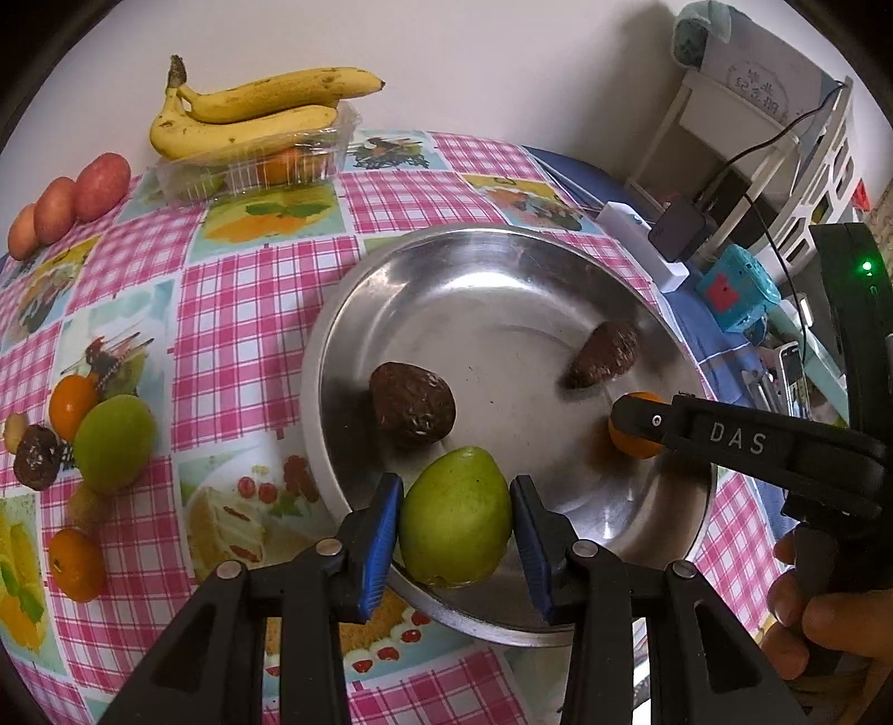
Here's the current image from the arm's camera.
Estimate the width of the dark brown fruit near column 413, row 404: is it above 6 centimeters? True or false? False
in the photo, does the green fruit near column 457, row 507 have to go down or up to get to the steel bowl near column 494, row 308? Up
Work out the camera-relative left/right, up/down and forward/back move that takes the green fruit near column 457, row 507 to the spot where the dark brown fruit near column 413, row 404 is. (in centimetres) Roughly is fine. Left by 2 centimeters, then up by 3 centimeters, then forward by 4 centimeters
From the camera's point of view, does the steel bowl near column 494, row 308 need to move closer or farther to get to the dark brown fruit near column 413, row 404? Closer
